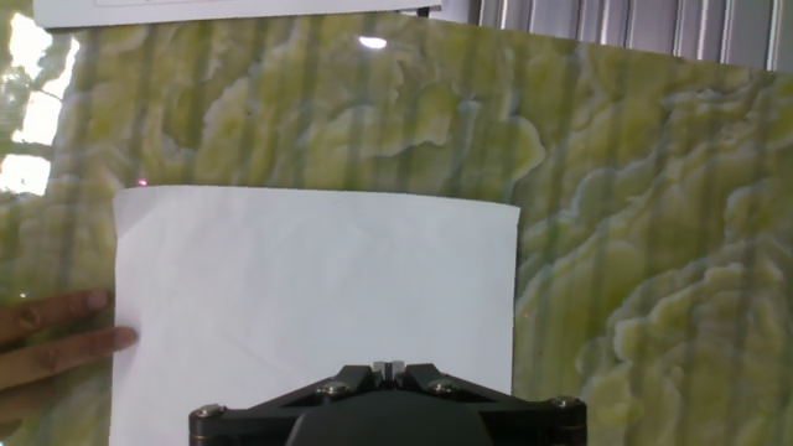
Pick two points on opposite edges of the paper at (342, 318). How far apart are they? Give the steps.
Real span ≈ 29.6 cm
Opposite edges: (116, 315), (512, 321)
Apparent span = √((512 − 116)² + (321 − 315)²) = 396 px
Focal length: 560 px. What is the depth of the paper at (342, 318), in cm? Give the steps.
Distance from the camera = focal length × real span ÷ apparent span = 560 × 29.6 ÷ 396 = 41.9 cm
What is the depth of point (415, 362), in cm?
42.5
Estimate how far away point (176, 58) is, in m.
0.418
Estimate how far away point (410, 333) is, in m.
0.426
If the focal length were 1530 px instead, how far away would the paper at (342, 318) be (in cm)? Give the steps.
Distance from the camera = focal length × real span ÷ apparent span = 1530 × 29.6 ÷ 396 = 114.4 cm
